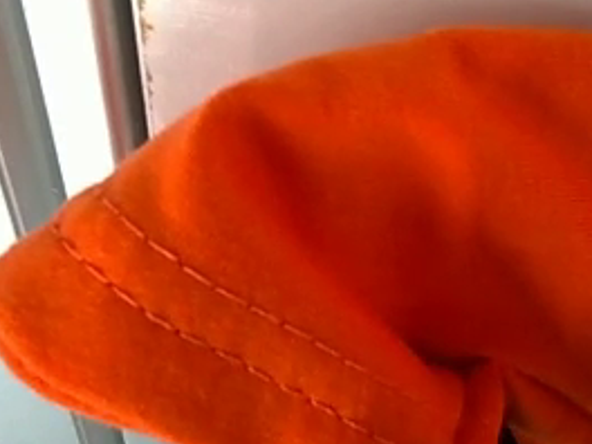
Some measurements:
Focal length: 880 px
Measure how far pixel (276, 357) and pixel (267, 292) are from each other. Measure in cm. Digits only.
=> 0.8
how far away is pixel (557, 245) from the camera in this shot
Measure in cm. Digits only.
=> 10.1
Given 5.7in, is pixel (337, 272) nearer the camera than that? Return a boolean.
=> true
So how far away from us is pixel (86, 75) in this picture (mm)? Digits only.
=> 118
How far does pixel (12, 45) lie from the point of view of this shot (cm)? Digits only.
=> 11.8
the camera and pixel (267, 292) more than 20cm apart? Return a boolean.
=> false
